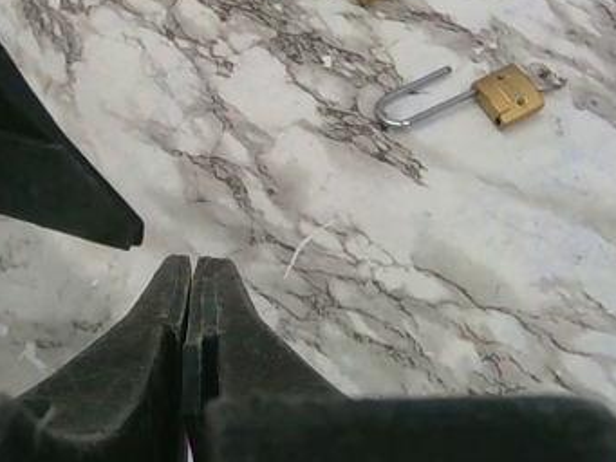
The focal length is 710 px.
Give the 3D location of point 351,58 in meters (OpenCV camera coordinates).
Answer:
(0.024, -0.098, 0.405)

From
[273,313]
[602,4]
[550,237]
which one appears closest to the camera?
[273,313]

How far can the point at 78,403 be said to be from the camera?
0.244ft

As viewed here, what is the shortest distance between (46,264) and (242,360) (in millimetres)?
280

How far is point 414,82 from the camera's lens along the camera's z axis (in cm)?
39.5

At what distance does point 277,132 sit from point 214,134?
34 millimetres

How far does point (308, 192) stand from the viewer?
0.367 metres

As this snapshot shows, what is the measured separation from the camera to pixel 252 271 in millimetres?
347

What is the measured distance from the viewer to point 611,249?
1.191 ft

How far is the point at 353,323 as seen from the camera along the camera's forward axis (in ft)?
1.113

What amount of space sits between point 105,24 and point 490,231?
0.812 ft

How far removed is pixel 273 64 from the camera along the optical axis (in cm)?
40.1

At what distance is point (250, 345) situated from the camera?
0.096 meters

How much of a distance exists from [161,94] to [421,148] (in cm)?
14.5

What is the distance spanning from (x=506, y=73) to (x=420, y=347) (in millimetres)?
159

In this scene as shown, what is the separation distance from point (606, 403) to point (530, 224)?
3.48 inches

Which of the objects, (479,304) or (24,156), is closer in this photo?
(24,156)

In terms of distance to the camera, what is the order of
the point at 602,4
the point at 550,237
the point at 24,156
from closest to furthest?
the point at 24,156
the point at 550,237
the point at 602,4

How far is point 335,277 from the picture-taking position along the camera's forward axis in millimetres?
348

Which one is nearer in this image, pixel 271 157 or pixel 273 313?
pixel 273 313

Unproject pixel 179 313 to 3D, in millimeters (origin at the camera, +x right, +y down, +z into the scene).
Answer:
(-20, 12, 107)

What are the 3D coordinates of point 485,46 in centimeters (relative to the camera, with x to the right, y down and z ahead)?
(10.1, -10.6, 41.4)

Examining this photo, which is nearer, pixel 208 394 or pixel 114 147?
pixel 208 394
